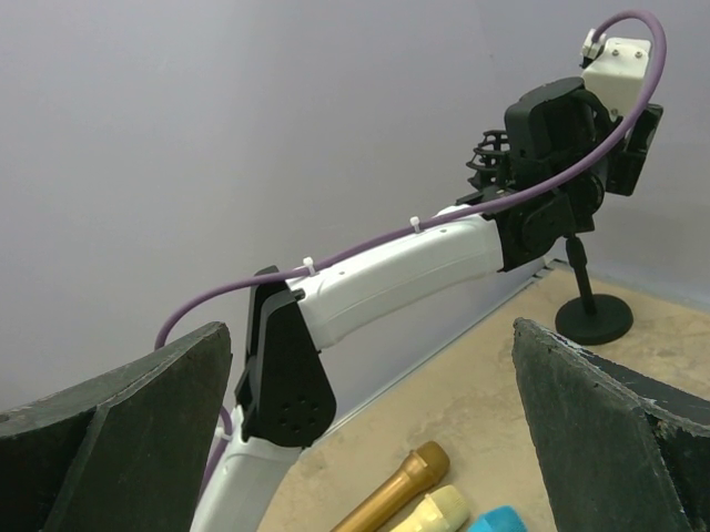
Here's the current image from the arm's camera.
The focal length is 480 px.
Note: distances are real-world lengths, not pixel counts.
| the spot at pixel x=79, y=358 / the spot at pixel x=477, y=425 distance | 541 millimetres |
| the spot at pixel x=482, y=451 or the spot at pixel x=304, y=350 in front | the spot at pixel x=304, y=350 |
| camera range to the spot at pixel x=477, y=425 | 649 millimetres |
| distance to the spot at pixel x=457, y=52 minus distance to the spot at pixel x=260, y=95 | 110 millimetres |
| the spot at pixel x=79, y=358 camera distance | 645 millimetres |
